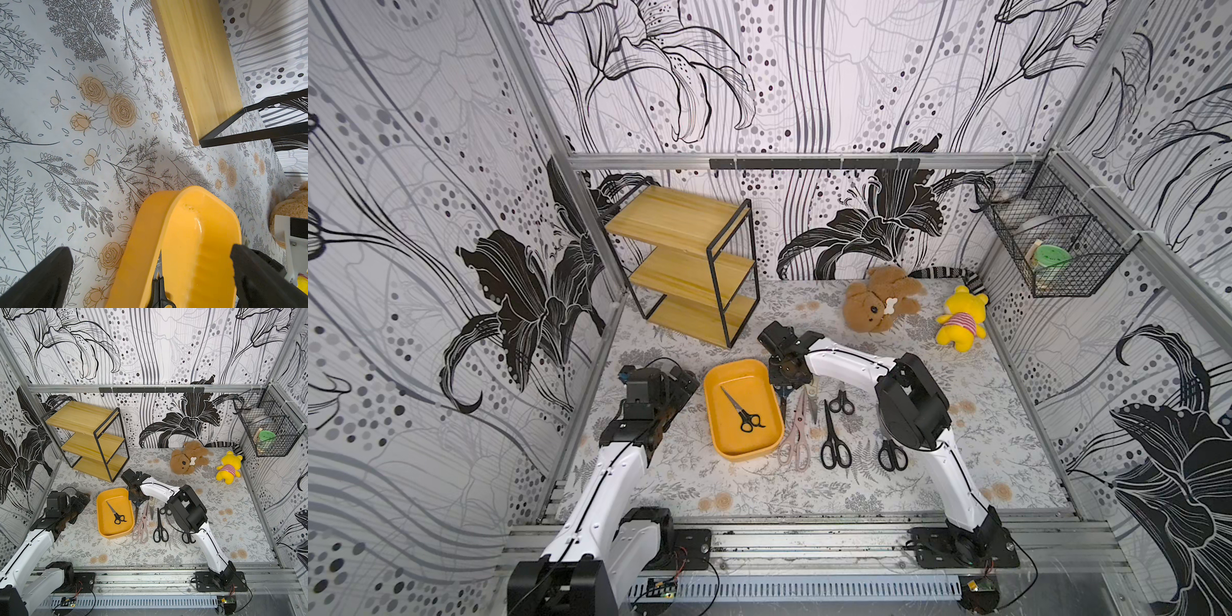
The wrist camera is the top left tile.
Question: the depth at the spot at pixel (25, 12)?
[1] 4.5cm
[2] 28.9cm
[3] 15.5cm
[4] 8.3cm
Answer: [3]

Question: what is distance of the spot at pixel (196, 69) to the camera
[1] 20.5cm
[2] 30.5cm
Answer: [2]

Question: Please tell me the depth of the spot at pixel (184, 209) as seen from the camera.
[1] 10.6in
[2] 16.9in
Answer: [1]

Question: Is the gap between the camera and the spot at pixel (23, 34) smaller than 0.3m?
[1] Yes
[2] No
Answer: [1]

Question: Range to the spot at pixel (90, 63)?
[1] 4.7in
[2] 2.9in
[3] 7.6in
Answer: [3]

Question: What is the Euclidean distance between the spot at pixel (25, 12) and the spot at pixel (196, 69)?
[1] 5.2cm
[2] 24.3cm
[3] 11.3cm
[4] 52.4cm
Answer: [2]

